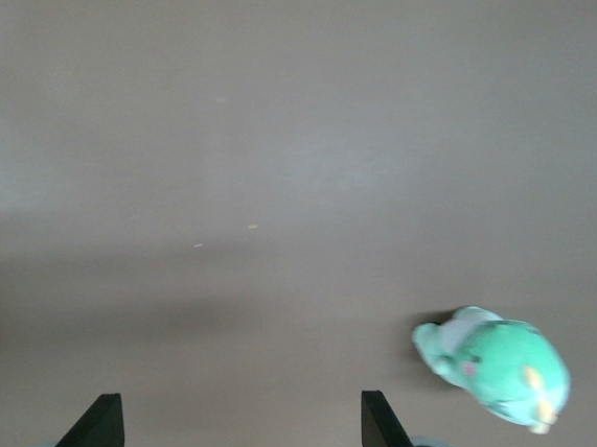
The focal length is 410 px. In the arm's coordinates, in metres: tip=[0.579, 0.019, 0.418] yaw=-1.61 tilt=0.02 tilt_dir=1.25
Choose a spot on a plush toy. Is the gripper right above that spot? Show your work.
Plush toy: at (502, 360)
Where the gripper would land: (265, 262)
Offset right in the picture ~ 0.252 m
Offset up in the picture ~ -0.086 m
Picture right, in the arm's axes = (cos(yaw), sin(yaw)) = (cos(-1.61), sin(-1.61)) = (-0.039, -0.999)
Picture up, in the arm's axes = (-sin(yaw), cos(yaw)) = (0.999, -0.039)
Move = offset right * picture right + offset up * picture up = 0.252 * (-0.039, -0.999) + (-0.086) * (0.999, -0.039) = (-0.096, -0.248) m
New position = tip + move = (0.579, 0.019) + (-0.096, -0.248) = (0.483, -0.229) m
Distance to move = sqrt((-0.096)**2 + (-0.248)**2) = 0.266 m
Lined up (within 0.02 m)? 0.266 >= 0.02, so no
